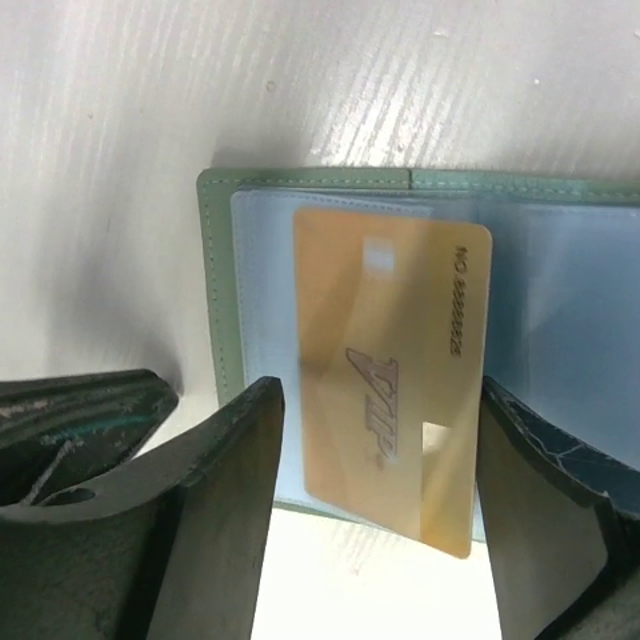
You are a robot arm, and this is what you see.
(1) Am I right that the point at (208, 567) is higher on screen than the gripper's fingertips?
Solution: no
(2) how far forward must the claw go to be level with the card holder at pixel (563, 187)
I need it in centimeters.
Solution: 3.0
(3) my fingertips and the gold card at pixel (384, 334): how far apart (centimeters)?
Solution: 1.9
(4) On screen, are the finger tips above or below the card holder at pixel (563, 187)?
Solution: below
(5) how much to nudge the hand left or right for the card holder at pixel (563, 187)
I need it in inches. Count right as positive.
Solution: 1.8
